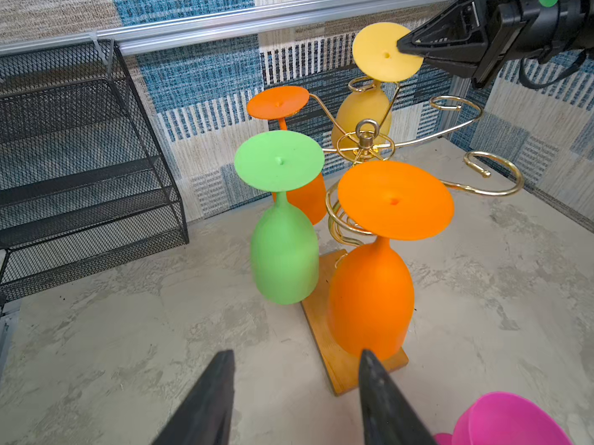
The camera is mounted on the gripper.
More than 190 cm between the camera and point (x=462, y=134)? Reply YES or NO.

NO

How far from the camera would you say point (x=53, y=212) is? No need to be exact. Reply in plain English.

It's roughly 53 cm from the lens.

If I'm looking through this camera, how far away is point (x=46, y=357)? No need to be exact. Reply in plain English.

49 cm, roughly.

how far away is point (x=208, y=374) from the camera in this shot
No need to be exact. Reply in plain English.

Maybe 8 cm.

